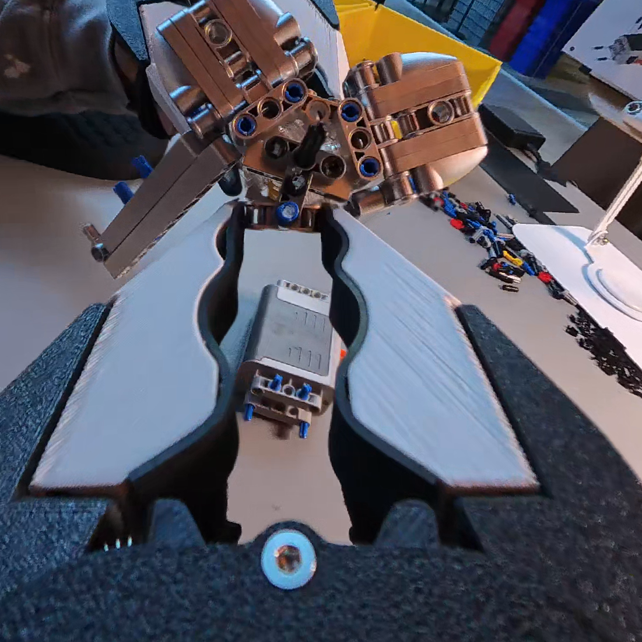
The surface at (432,207) lies at roughly 51.2 cm from the camera.
The segment joining the white stand at (637,311) and the grey motor box at (292,341) has a length of 40.4 cm.
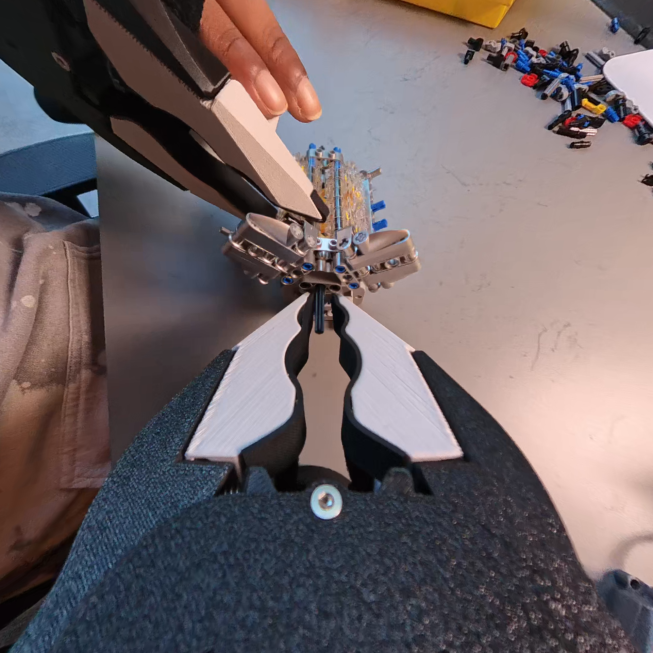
The grey table at (477,265) lies at roughly 21.3 cm from the camera.
The segment joining the surface at (134,120) and the grey table at (477,265) has a length of 22.7 cm.
